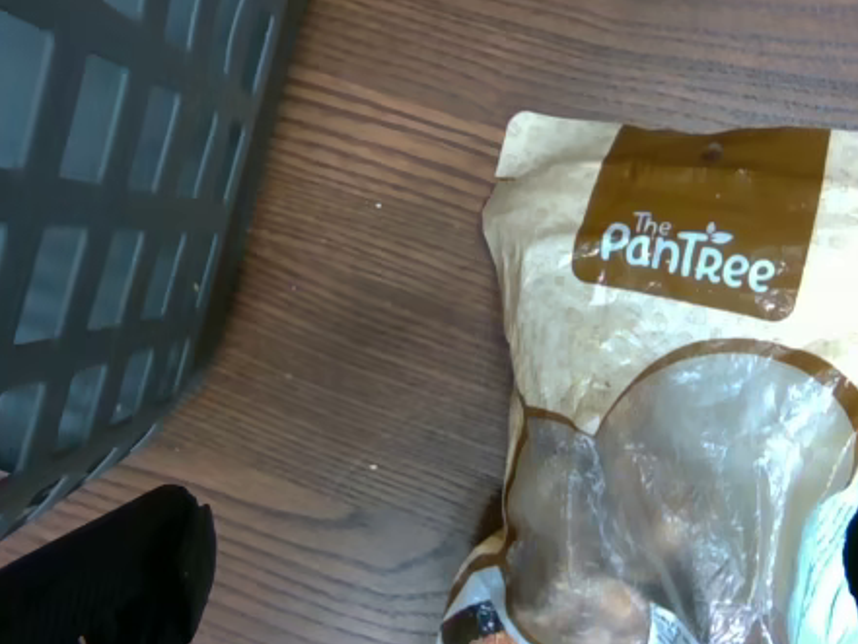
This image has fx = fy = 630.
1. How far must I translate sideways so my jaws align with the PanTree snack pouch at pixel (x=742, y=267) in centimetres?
7.2 to the right
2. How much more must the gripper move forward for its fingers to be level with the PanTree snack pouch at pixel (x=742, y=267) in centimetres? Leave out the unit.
10.6
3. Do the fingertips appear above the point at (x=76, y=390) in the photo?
no
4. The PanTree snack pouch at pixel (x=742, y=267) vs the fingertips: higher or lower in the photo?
higher
